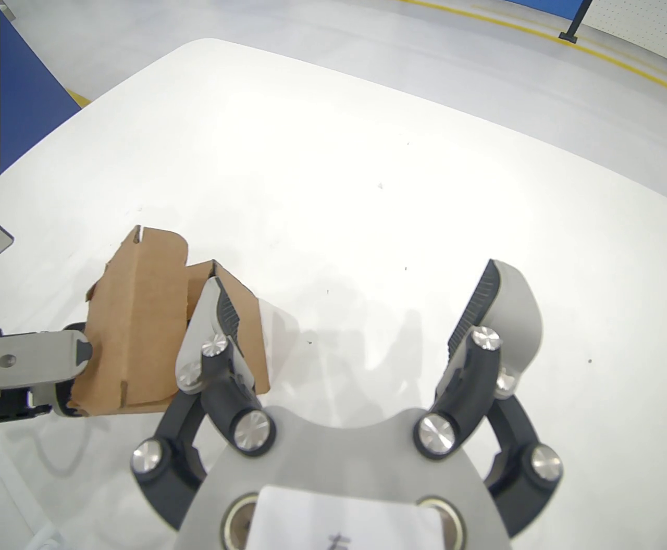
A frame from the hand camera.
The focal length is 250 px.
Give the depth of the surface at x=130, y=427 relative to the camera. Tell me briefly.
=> The distance from the camera to the surface at x=130, y=427 is 7.2 in.
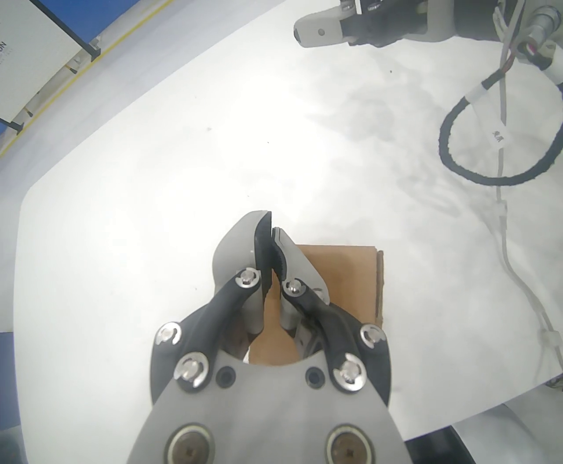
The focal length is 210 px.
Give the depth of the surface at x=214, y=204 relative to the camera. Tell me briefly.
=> The distance from the camera to the surface at x=214, y=204 is 11.0 in.
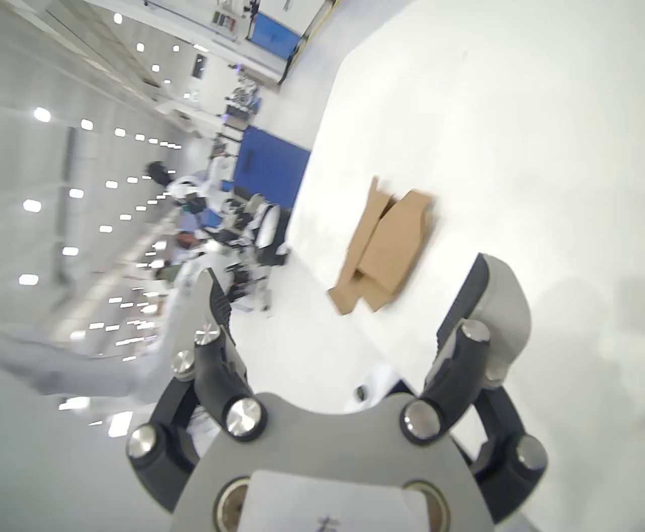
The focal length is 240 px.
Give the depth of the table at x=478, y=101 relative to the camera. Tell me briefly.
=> The distance from the camera to the table at x=478, y=101 is 11.2 in.
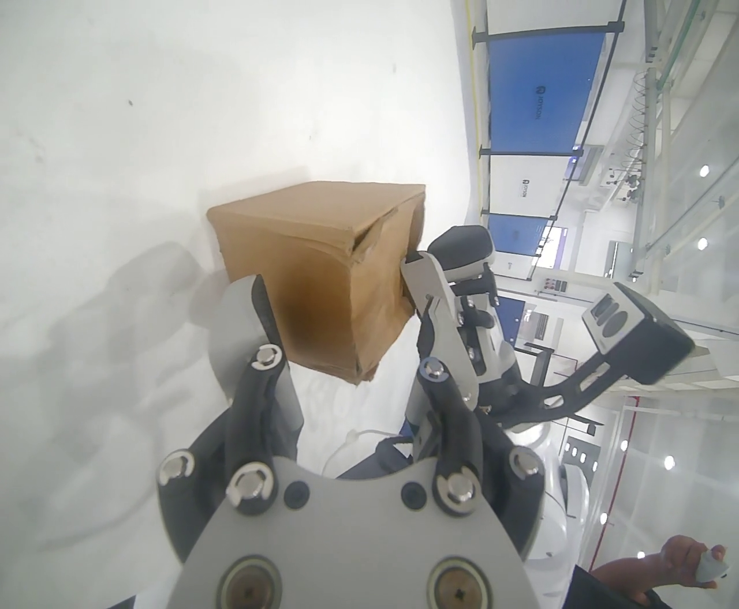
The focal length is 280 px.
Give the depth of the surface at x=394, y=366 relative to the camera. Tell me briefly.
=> The distance from the camera to the surface at x=394, y=366 is 18.1 in.
